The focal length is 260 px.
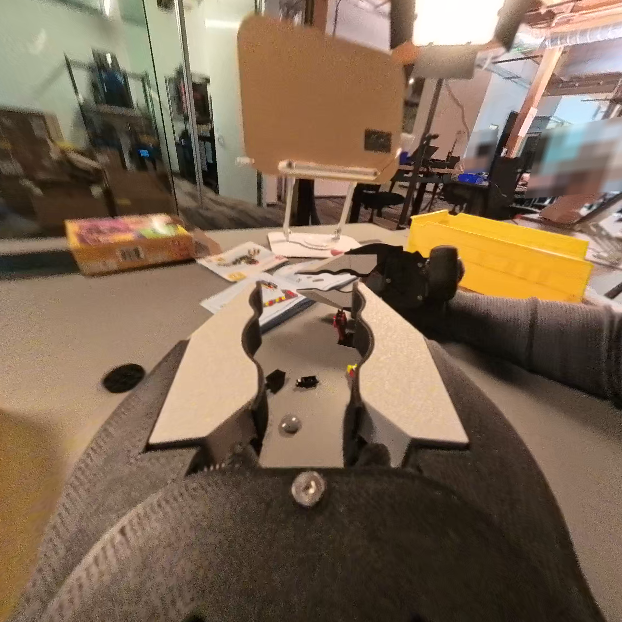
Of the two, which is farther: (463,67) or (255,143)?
(463,67)

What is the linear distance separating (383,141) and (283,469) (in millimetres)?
661

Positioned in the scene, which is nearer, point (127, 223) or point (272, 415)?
point (272, 415)

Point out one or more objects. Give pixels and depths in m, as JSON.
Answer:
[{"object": "grey table", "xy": [101, 329], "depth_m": 0.289}, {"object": "Lego model", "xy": [341, 323], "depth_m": 0.303}, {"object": "Lego box", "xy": [128, 242], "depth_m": 0.394}, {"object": "grey sleeve", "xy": [521, 336], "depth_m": 0.294}, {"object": "white stand", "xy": [311, 245], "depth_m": 0.598}, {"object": "grey round stud", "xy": [290, 424], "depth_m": 0.217}]

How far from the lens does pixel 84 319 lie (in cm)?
30.1

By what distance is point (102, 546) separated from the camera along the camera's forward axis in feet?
0.146

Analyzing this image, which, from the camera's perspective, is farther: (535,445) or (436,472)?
(535,445)

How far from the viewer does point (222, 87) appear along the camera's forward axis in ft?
12.323

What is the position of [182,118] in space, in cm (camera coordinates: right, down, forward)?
(-219.3, -329.1, 446.7)

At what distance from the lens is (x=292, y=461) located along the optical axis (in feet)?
0.635

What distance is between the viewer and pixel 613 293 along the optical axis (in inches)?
23.78

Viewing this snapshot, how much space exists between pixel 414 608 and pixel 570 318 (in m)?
0.356

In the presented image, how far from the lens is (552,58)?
173.38 inches

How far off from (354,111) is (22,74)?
5.671 meters

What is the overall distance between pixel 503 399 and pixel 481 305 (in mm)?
110

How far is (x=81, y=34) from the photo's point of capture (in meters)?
3.648

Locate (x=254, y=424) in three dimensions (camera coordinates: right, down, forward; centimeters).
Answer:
(-1.5, 3.1, 7.1)

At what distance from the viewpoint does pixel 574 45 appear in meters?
4.305
